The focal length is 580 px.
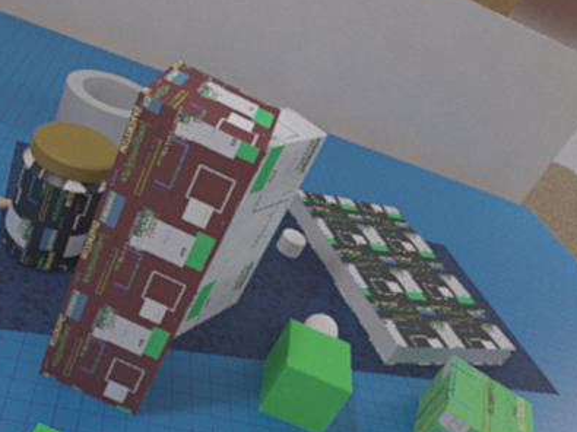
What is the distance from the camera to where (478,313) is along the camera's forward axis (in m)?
0.657

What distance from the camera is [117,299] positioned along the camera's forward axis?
0.336 meters

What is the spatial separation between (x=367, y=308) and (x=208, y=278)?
207 millimetres

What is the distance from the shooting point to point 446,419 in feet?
1.466

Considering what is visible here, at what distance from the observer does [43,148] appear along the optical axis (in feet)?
1.294

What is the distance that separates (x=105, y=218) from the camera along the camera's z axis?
311mm

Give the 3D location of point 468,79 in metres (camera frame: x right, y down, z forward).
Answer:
(0.318, -0.244, 1.042)

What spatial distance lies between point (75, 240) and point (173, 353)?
11.3cm

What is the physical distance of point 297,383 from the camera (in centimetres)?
41.5

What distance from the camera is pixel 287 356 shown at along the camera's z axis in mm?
416

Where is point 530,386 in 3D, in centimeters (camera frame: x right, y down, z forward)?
(25.3, 17.8, 63.1)

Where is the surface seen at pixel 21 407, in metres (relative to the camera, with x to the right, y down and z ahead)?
(-0.161, 0.116, 0.346)

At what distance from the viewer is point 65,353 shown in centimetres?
35.9

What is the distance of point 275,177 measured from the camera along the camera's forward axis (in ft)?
1.344

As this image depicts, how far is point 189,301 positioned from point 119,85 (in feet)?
1.415
